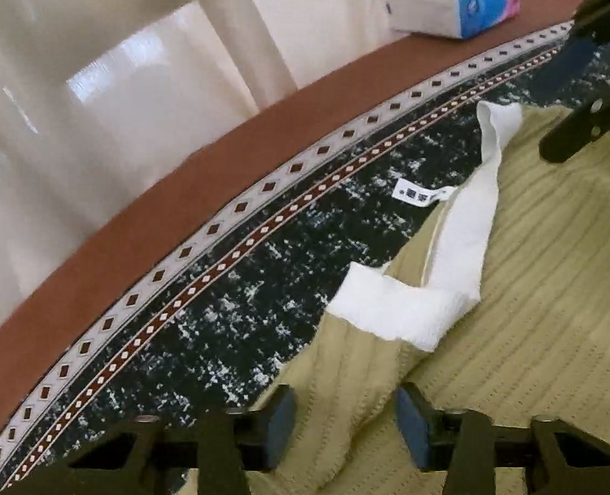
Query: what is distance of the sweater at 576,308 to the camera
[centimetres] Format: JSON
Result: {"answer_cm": 15.2}
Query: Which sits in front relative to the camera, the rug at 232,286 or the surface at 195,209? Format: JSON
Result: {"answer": "rug at 232,286"}
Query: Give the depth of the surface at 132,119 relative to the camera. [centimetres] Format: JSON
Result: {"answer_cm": 29.3}
